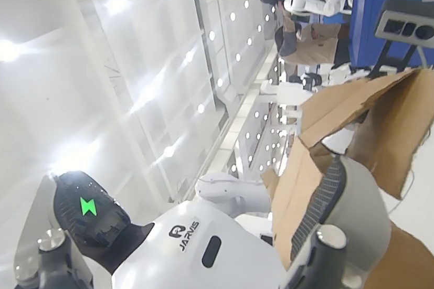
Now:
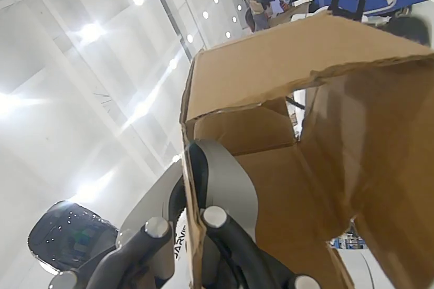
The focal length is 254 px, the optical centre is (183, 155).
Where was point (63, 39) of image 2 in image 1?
[88, 3]
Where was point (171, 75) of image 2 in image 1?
[185, 68]
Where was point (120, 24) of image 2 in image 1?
[147, 4]
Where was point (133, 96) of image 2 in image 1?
[142, 79]
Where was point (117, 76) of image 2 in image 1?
[132, 55]
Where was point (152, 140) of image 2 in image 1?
[151, 127]
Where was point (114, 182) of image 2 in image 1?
[103, 159]
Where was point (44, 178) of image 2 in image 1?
[36, 138]
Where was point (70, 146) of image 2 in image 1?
[69, 112]
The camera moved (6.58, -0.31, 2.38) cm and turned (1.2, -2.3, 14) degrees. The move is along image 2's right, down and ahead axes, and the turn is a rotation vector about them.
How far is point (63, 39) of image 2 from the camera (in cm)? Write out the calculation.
In image 1: (88, 3)
Lens distortion: too large to triangulate
Depth by eye ≈ 412.5 cm
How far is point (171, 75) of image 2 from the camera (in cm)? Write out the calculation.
In image 1: (185, 68)
Lens distortion: small
With the camera's turn undone = (185, 68) rotated by (-1.2, 2.3, -14) degrees = (175, 75)
Parallax in x = 175 - 171 = 4 px, too small to triangulate
Depth by eye ≈ 589.2 cm
